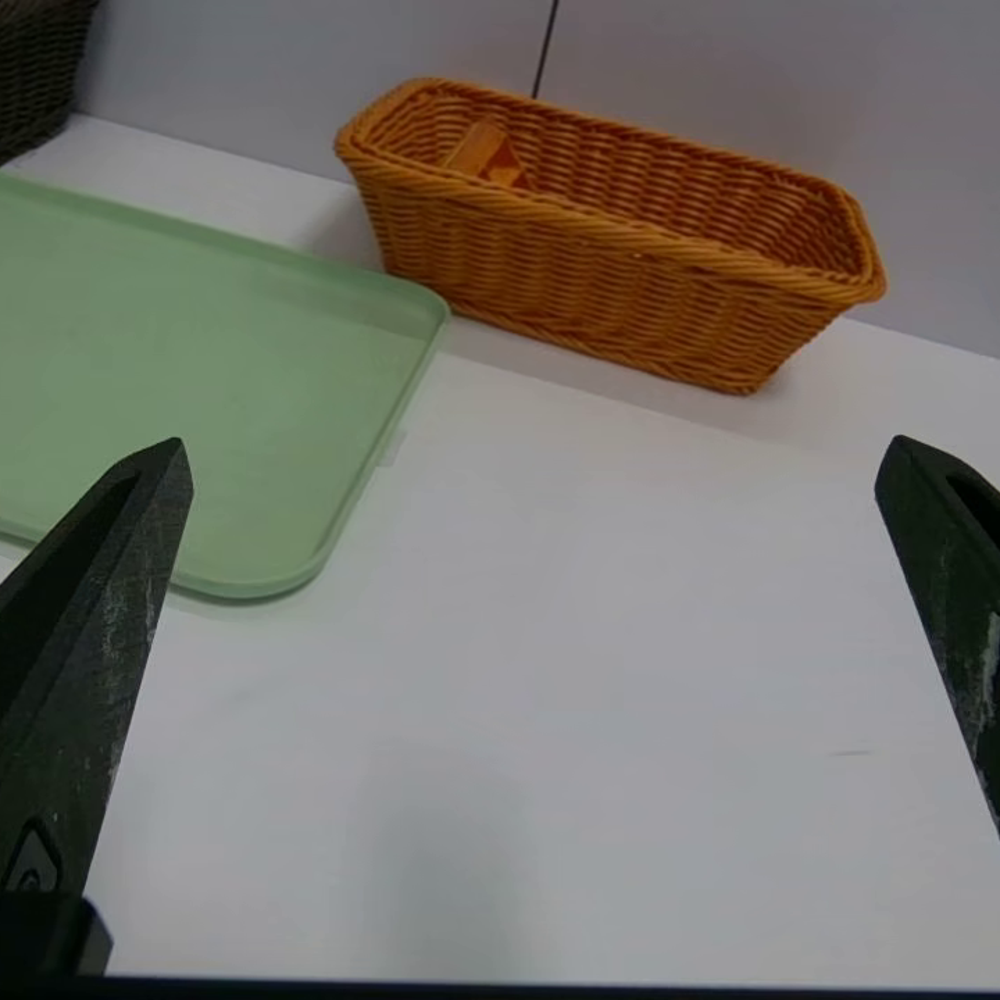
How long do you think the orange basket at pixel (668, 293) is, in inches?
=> 10.2 inches
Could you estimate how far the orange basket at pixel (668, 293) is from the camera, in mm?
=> 461 millimeters
